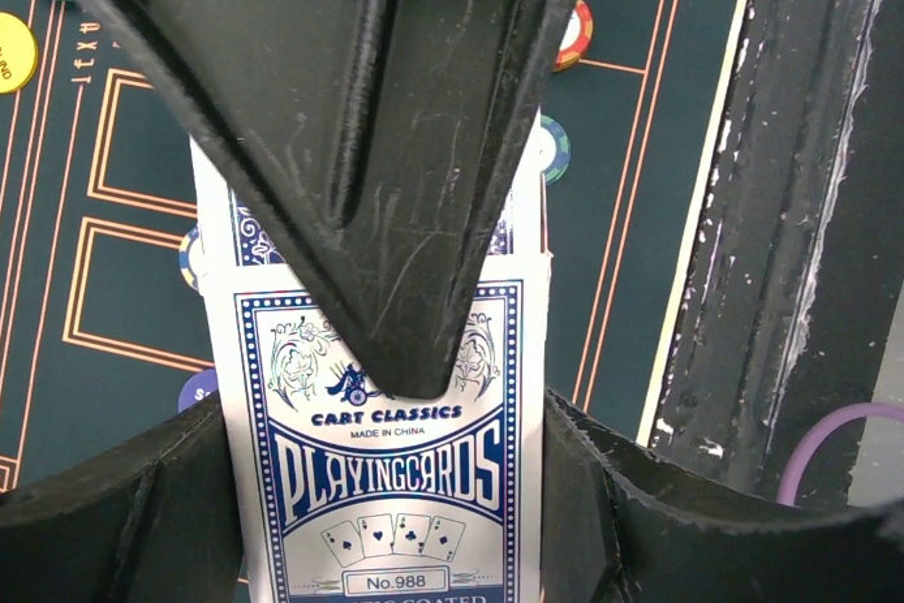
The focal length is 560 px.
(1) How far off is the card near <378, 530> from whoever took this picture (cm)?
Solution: 11.7 cm
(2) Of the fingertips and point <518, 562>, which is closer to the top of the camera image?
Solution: the fingertips
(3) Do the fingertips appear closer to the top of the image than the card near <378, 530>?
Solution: yes
